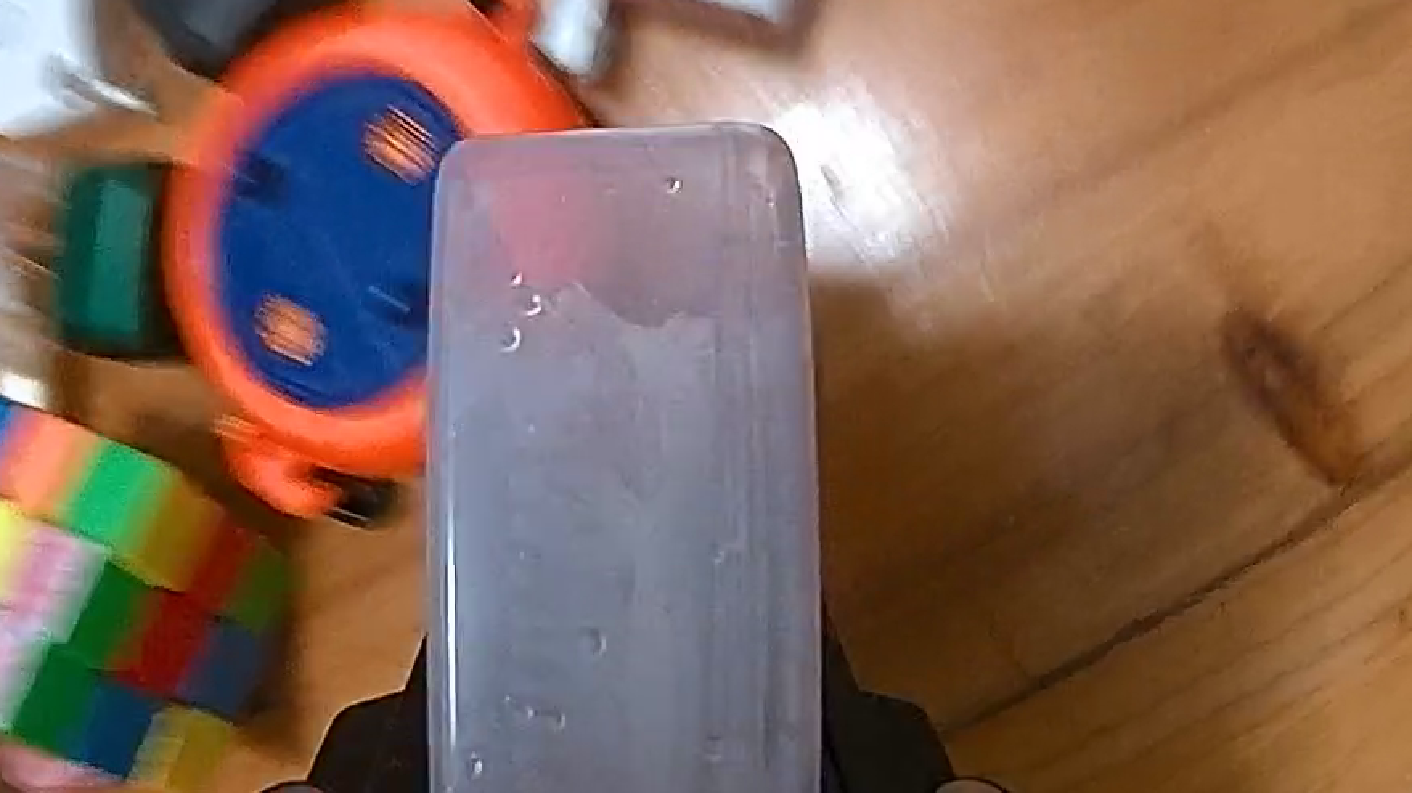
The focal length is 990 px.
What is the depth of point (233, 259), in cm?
16.3
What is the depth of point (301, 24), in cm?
18.2
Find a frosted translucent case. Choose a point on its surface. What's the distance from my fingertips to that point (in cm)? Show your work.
Where the fingertips would meet: pixel (642, 637), depth ~ 12.9 cm
Frosted translucent case: pixel (622, 370), depth ~ 8.4 cm
Ahead = object depth - fingertip depth = 8.4 - 12.9 = -4.5 cm
Right of the fingertips ~ -0.2 cm
Down from the fingertips ~ -3.6 cm
Distance = sqrt(ahead**2 + right**2 + down**2) = sqrt((-4.5)**2 + (-0.2)**2 + (-3.6)**2) = 5.8 cm
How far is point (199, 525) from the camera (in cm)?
16.9
